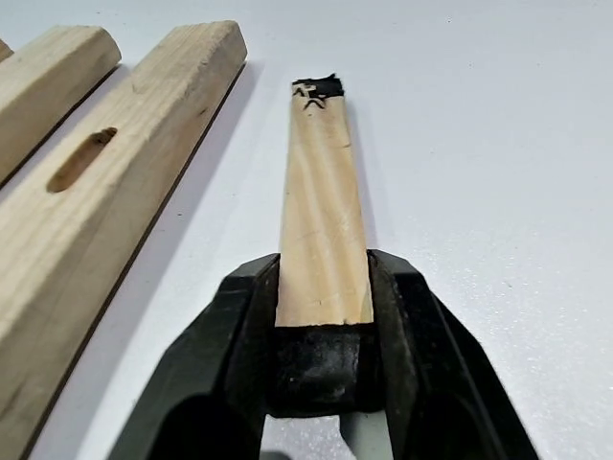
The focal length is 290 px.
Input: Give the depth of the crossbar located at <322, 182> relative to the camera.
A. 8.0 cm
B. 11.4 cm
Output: B
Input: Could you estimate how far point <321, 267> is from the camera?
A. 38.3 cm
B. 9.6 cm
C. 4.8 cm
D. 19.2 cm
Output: B
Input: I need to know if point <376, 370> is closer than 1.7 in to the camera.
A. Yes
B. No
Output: B
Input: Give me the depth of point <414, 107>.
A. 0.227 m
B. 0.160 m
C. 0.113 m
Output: B
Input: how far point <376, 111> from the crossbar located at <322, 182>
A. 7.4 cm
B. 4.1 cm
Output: A
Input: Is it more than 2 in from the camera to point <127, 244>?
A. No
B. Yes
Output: B
